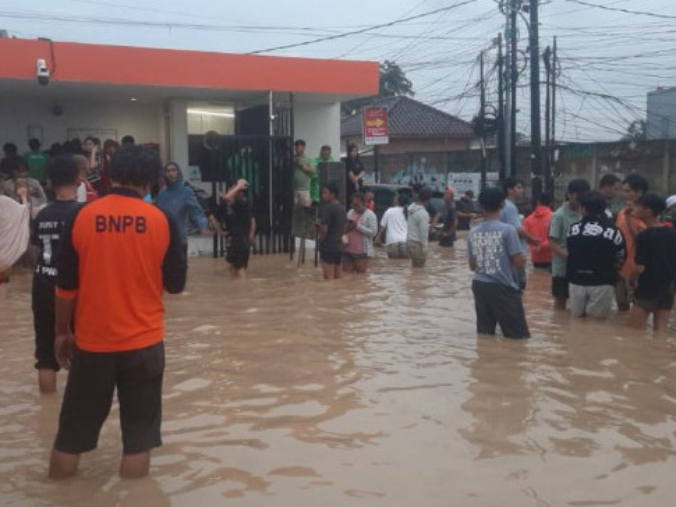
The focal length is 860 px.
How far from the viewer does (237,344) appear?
8.08 metres

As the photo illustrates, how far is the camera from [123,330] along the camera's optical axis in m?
4.16

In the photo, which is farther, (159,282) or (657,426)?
(657,426)

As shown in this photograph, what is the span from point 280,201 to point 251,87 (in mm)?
2289

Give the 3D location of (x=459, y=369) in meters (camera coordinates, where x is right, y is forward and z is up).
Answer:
(1.00, 7.21, -0.96)

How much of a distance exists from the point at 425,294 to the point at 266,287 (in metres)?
2.20

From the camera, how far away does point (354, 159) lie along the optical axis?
58.4ft

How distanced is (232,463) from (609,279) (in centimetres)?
566

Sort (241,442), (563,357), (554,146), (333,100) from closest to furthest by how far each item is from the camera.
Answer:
(241,442), (563,357), (333,100), (554,146)

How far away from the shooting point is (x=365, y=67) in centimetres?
1727

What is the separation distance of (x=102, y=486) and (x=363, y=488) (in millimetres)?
1352

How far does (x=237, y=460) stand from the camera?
490 centimetres

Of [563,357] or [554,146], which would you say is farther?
[554,146]

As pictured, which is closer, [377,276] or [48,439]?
[48,439]

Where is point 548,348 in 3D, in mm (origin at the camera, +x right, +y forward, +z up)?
(1929, 8053, -878)

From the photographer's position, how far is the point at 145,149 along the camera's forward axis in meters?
4.39

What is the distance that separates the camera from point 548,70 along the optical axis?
2764cm

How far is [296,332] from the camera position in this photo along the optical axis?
8.72 meters

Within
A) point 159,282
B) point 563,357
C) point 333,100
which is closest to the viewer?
point 159,282

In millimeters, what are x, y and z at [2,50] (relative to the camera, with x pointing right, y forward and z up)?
(-5605, 14028, 3388)

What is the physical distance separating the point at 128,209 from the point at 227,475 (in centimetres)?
157

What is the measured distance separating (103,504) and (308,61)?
1360cm

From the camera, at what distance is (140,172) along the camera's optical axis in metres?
4.28
